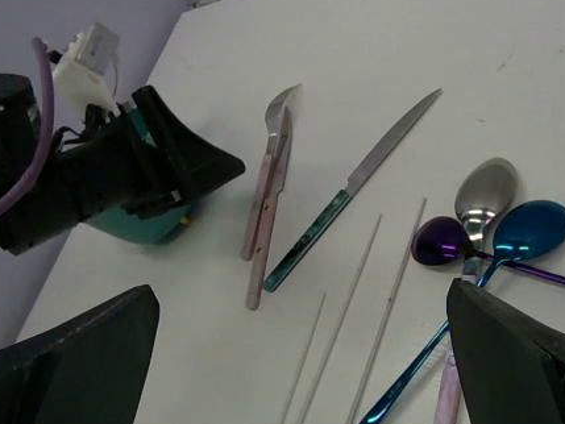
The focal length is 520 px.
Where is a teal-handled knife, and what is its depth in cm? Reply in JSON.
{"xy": [377, 156], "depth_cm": 45.3}
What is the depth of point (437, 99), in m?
0.442
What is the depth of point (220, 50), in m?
0.751
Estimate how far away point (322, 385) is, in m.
0.391
